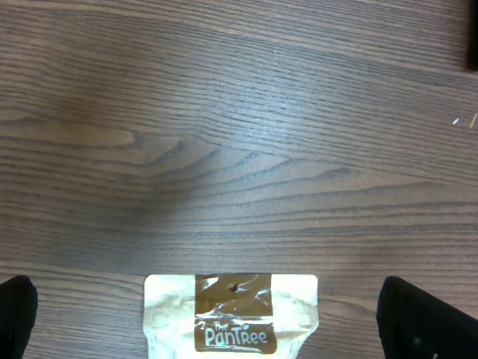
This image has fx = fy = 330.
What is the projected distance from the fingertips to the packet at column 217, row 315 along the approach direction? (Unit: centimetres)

About 12.9 centimetres

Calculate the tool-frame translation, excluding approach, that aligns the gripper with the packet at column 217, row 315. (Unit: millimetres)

Right: 14 millimetres and down: 156 millimetres

